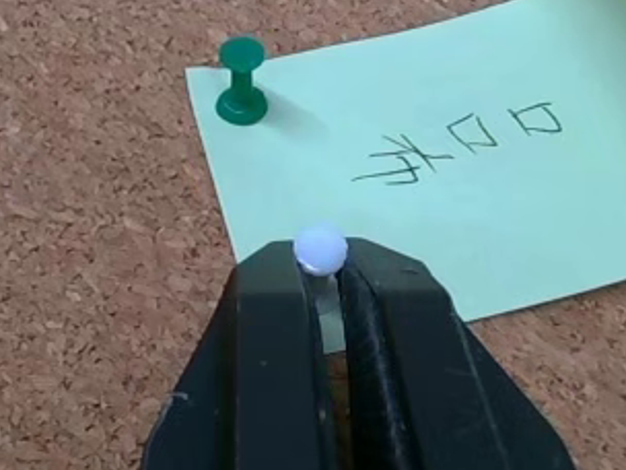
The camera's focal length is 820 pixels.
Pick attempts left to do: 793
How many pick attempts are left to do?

There are 793 pick attempts left to do.

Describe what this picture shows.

A dark gripper holds a small item with a round, whitish head over a pale green note with handwriting on it, which lies on a cork surface with a green pushpin at its corner.

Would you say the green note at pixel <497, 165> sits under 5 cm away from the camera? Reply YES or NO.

NO

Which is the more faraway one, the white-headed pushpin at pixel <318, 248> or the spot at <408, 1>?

I'd go with the spot at <408, 1>.

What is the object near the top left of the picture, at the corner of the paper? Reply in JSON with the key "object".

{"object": "green pushpin"}

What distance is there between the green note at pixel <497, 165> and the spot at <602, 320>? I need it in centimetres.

About 2.6 cm.

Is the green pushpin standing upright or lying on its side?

The green pushpin is standing upright.

